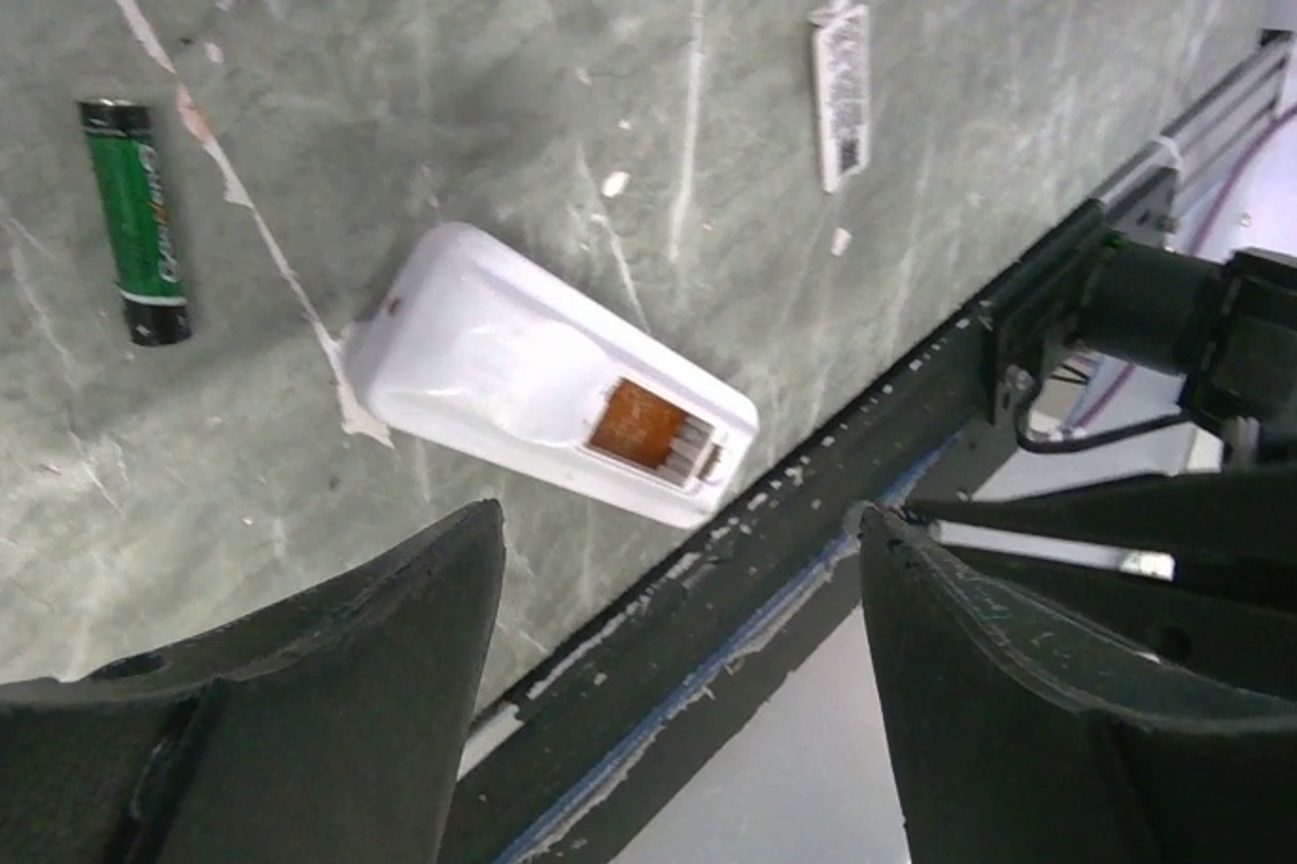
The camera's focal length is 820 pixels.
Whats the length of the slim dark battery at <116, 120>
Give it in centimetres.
That's around 4.2 centimetres.
